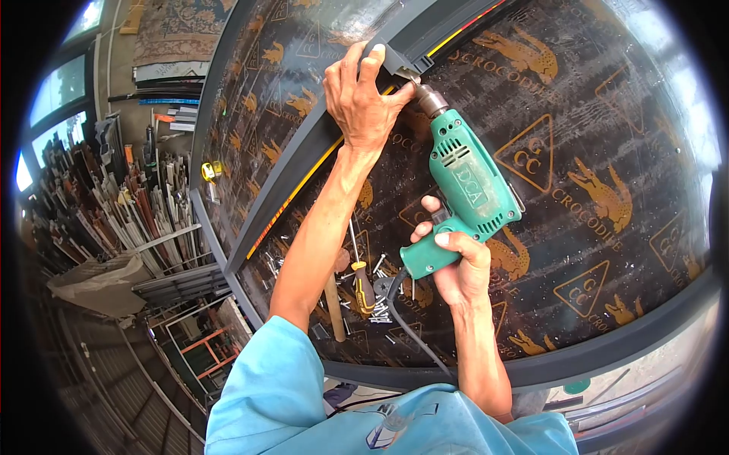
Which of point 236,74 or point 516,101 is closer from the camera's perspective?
point 516,101

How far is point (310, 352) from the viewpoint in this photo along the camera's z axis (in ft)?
0.78

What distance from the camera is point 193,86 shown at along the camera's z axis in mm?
1191

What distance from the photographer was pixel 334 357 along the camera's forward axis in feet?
2.19

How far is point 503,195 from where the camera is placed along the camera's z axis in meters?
0.22

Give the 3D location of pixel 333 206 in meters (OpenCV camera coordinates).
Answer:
(-0.047, -0.022, 0.285)

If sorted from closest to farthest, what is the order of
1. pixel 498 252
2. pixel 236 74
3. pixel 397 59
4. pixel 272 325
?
pixel 397 59, pixel 272 325, pixel 498 252, pixel 236 74

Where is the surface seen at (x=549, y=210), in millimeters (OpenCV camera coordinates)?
(213, -16, 220)

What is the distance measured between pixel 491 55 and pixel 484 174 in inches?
6.22

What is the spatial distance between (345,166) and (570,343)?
433 millimetres

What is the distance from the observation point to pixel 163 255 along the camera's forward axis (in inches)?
75.56

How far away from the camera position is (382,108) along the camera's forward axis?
238mm

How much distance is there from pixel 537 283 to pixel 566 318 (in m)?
0.08

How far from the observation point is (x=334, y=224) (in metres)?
0.29

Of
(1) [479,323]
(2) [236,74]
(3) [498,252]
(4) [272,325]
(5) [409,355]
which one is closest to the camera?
(4) [272,325]

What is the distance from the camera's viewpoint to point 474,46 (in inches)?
8.07

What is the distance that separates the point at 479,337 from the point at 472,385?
0.09 m

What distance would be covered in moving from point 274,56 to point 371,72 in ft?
1.31

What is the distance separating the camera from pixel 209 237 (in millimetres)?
1022

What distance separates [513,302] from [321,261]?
0.28 metres

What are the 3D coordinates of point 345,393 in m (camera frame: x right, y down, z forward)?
(-0.278, 1.754, 1.938)

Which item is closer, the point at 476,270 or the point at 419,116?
the point at 476,270

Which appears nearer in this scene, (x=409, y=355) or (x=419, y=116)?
(x=419, y=116)
